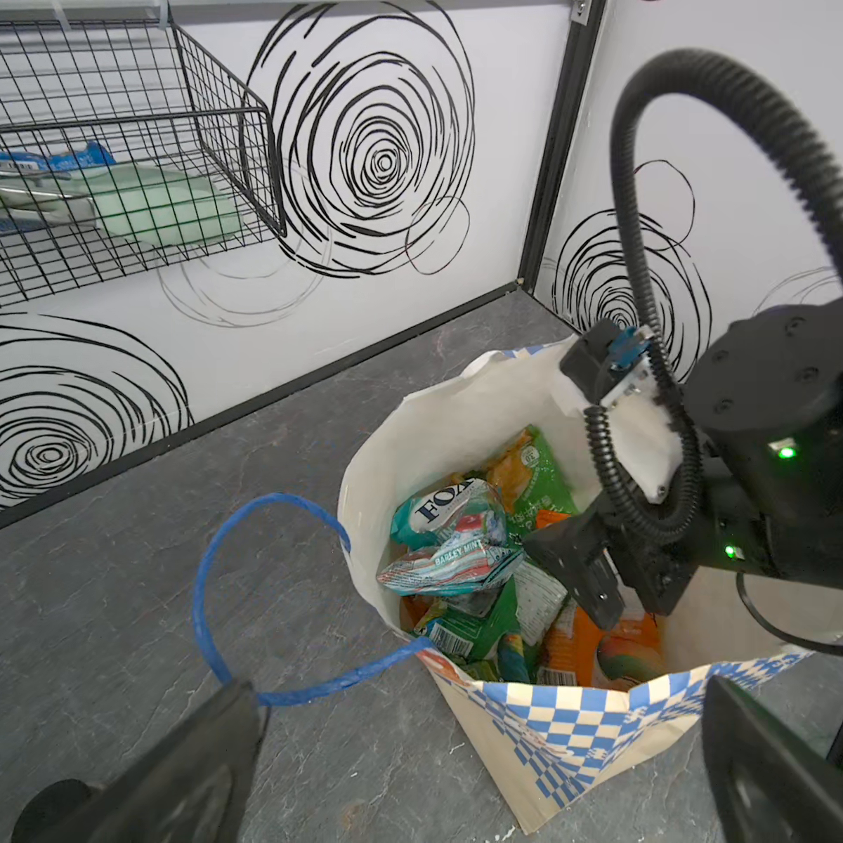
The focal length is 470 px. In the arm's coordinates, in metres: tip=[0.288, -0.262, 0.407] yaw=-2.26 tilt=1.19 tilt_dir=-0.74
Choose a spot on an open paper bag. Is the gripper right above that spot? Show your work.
Open paper bag: pixel (578, 722)
Going straight down, the gripper lands at: (416, 829)
Offset right in the picture ≈ 0.070 m
Offset up in the picture ≈ 0.028 m
Picture right, in the arm's axes = (cos(yaw), sin(yaw)) = (cos(-2.26), sin(-2.26)) = (-0.636, -0.772)
Picture up, in the arm's axes = (-sin(yaw), cos(yaw)) = (0.772, -0.636)
Move = offset right × picture right + offset up × picture up = 0.070 × (-0.636, -0.772) + 0.028 × (0.772, -0.636) = (-0.023, -0.072) m
New position = tip + move = (0.288, -0.262) + (-0.023, -0.072) = (0.265, -0.334) m
Length of the move = √((-0.023)² + (-0.072)²) = 0.076 m
Lined up (within 0.02 m)? 0.076 ≥ 0.02, so no
